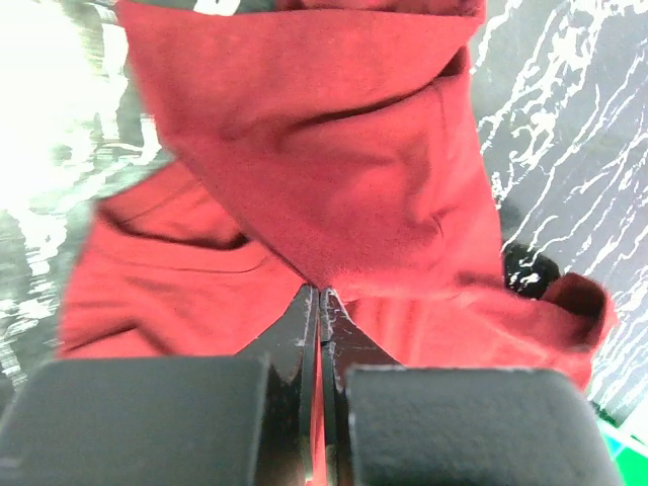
- farther from camera (the maroon cloth at pixel (334,152) vs the spot at (50,137)): the maroon cloth at pixel (334,152)
- the spot at (267,164) vs the spot at (564,167) closest: the spot at (267,164)
- the spot at (297,355) depth (from camera): 8.3 cm
- the spot at (422,127) depth from viewpoint: 25.0 cm
- range to the spot at (580,144): 33.0 cm
